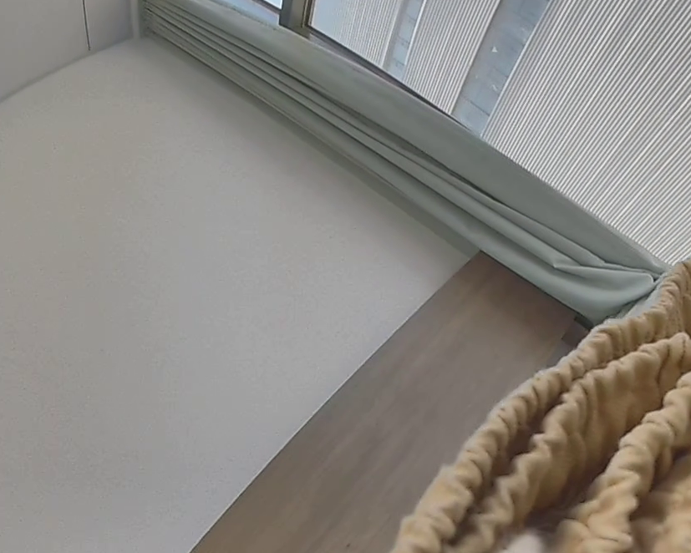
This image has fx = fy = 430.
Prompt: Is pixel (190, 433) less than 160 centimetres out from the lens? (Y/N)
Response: Y

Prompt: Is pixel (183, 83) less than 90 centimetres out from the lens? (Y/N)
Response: N

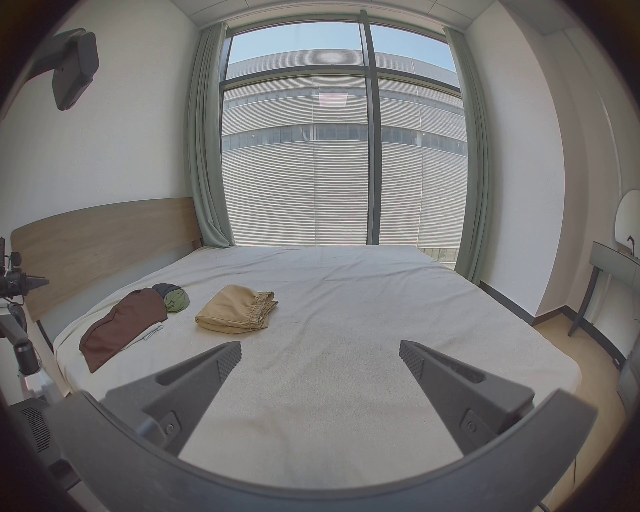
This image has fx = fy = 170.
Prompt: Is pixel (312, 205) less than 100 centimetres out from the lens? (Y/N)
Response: N

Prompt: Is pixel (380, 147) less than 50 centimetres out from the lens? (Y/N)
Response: N

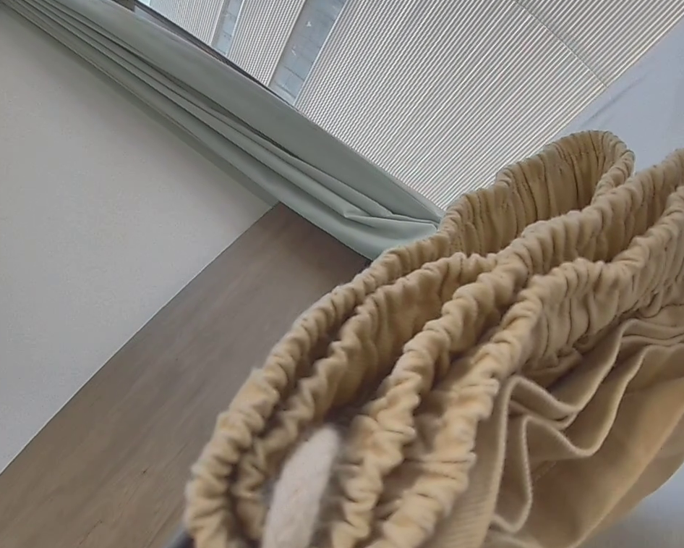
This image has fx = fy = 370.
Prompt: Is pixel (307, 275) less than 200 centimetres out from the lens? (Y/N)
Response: Y

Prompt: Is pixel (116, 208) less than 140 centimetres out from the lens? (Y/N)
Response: Y

